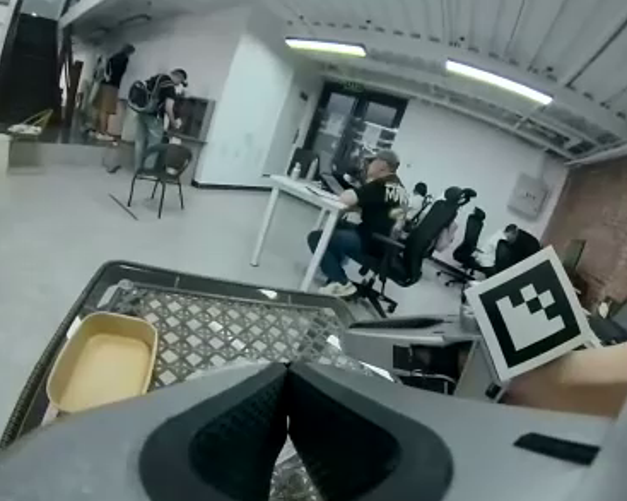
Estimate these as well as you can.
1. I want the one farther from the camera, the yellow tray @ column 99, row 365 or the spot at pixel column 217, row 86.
The spot at pixel column 217, row 86
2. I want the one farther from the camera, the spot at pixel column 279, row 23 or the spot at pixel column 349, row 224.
The spot at pixel column 279, row 23
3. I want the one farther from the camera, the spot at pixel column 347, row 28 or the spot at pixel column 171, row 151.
The spot at pixel column 347, row 28
